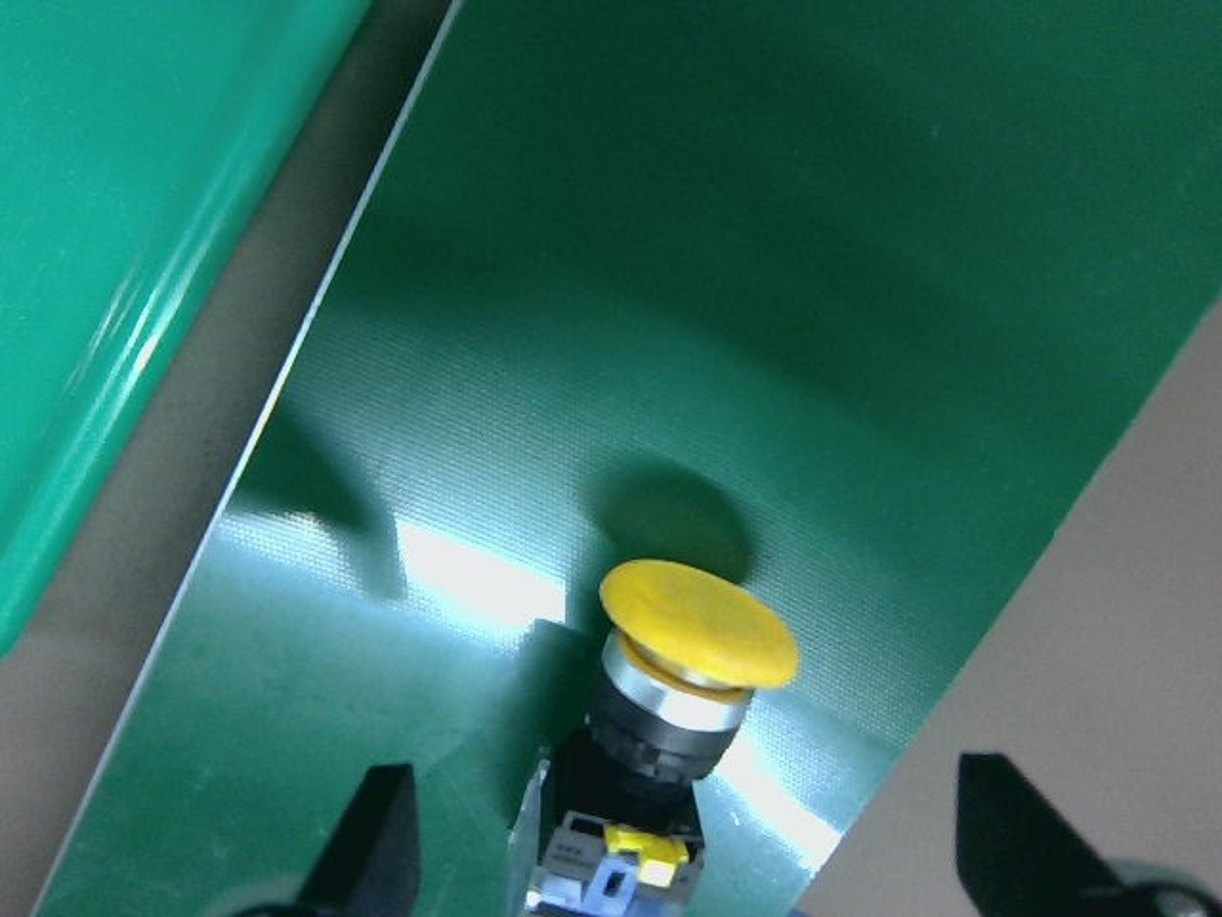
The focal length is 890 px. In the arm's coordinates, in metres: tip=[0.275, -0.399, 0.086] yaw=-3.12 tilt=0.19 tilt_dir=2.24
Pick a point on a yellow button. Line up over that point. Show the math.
Yellow button: at (694, 619)
Spot straight below the gripper: (680, 778)
Offset right in the image ≈ 0.003 m
Offset up in the image ≈ 0.029 m
Image right, in the arm's axes = (cos(yaw), sin(yaw)) = (cos(-3.12), sin(-3.12)) = (-1.000, -0.022)
Image up, in the arm's axes = (-sin(yaw), cos(yaw)) = (0.022, -1.000)
Move = offset right × image right + offset up × image up = 0.003 × (-1.000, -0.022) + 0.029 × (0.022, -1.000) = (-0.002, -0.029) m
Target = tip + move = (0.275, -0.399) + (-0.002, -0.029) = (0.273, -0.428) m
Length of the move = √((-0.002)² + (-0.029)²) = 0.029 m
Lined up before the move (within 0.02 m)? 0.029 ≥ 0.02, so no
